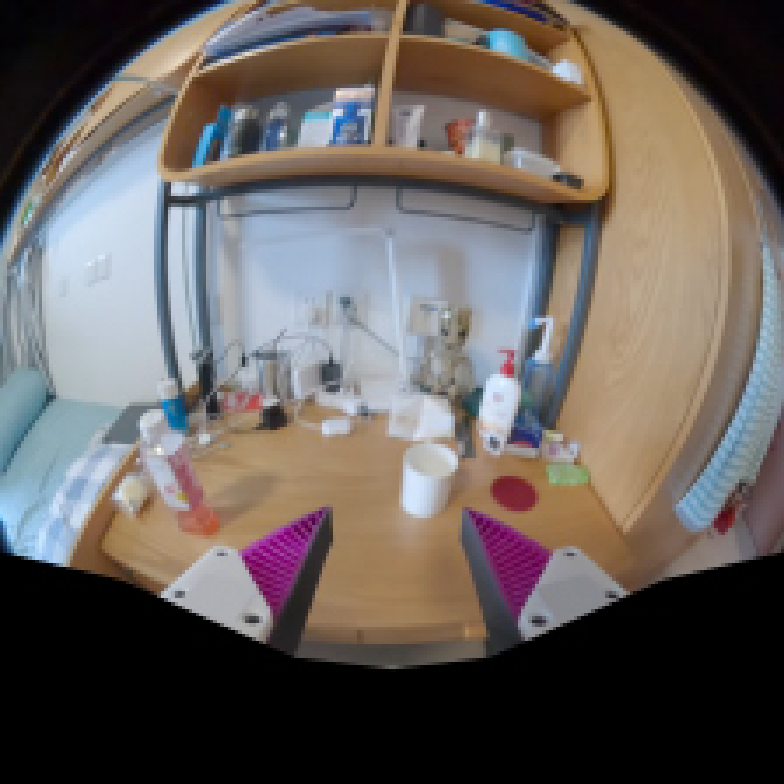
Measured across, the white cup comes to 61 millimeters.
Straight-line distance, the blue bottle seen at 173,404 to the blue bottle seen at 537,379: 750 millimeters.
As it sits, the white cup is 86 millimeters tall.
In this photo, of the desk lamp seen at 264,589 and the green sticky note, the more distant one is the green sticky note.
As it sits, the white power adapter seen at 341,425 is 17 millimeters tall.
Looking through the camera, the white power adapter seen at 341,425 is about 595 millimeters away.
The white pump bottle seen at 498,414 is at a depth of 571 millimeters.
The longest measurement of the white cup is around 109 millimeters.
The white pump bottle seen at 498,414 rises 140 millimeters from the work surface.
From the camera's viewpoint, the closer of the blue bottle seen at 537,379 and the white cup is the white cup.
